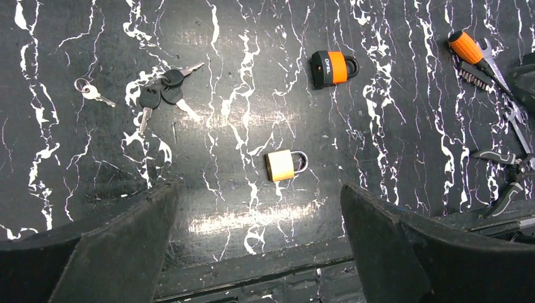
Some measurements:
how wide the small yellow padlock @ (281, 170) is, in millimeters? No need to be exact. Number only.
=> 35
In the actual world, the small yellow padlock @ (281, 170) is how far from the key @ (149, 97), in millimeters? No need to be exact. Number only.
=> 177
